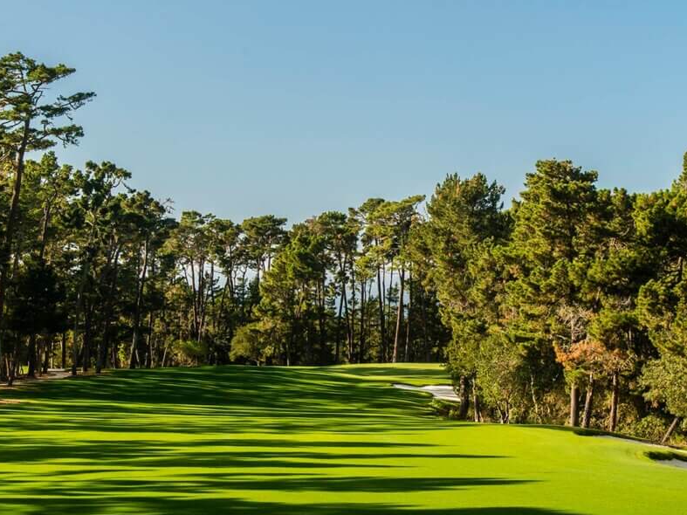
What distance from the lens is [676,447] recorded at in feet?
137

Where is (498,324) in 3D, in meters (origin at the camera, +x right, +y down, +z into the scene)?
(9.99, 4.30, 65.37)

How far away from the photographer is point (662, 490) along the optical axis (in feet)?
65.7

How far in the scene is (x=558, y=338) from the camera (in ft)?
182

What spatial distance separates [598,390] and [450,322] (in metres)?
14.9

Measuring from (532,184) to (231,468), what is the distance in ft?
129

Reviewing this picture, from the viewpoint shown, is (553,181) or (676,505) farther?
(553,181)

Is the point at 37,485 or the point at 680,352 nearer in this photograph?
the point at 37,485

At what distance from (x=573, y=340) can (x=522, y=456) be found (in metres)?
27.6

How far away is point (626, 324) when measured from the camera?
168 feet

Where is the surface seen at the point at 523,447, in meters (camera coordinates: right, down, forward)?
(5.70, 6.04, 32.19)

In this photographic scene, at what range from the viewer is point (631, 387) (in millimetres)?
54400

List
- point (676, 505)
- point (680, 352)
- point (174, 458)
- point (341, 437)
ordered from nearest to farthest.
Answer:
point (676, 505), point (174, 458), point (341, 437), point (680, 352)

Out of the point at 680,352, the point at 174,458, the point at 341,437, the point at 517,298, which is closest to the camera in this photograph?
the point at 174,458

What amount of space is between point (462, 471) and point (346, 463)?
3.41 metres

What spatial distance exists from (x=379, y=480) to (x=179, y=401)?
46861mm

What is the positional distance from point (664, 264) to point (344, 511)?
41456 millimetres

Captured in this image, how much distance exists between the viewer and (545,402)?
207ft

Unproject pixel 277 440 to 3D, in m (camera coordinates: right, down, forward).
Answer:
(-2.11, 6.09, 35.04)

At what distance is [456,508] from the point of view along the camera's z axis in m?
16.8

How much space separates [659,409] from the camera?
56921mm

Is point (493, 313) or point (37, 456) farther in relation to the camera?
point (493, 313)

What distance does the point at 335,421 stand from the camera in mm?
49907
